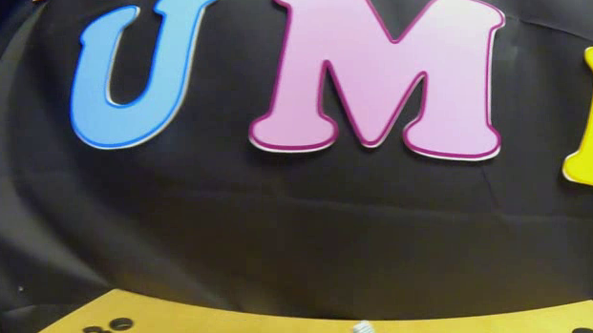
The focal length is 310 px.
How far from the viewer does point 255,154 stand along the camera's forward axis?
446 mm

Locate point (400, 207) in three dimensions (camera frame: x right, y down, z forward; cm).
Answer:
(15.2, 6.8, 42.6)

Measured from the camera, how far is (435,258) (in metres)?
0.423

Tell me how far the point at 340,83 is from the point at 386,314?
44.0 cm

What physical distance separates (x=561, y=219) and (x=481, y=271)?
18.0cm

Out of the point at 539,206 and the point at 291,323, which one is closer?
the point at 539,206

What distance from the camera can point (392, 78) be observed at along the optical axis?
1.336 feet

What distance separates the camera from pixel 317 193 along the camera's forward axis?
44.6 cm

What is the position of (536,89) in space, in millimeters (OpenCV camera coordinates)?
(361, -163, 367)

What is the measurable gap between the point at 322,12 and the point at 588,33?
1.592 feet

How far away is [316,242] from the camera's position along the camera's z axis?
18.18 inches

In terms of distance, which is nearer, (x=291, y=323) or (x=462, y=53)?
(x=462, y=53)

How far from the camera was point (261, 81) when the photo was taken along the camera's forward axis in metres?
0.432

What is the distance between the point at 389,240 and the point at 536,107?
34.6 cm

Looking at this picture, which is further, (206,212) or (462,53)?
(206,212)

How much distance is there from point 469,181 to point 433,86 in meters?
0.173

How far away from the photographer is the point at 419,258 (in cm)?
42.9

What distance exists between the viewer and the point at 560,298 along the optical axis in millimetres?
380

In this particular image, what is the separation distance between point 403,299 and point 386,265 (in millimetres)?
83

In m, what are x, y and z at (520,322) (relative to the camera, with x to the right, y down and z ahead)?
(0.393, 0.322, 0.376)

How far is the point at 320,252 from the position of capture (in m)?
0.464
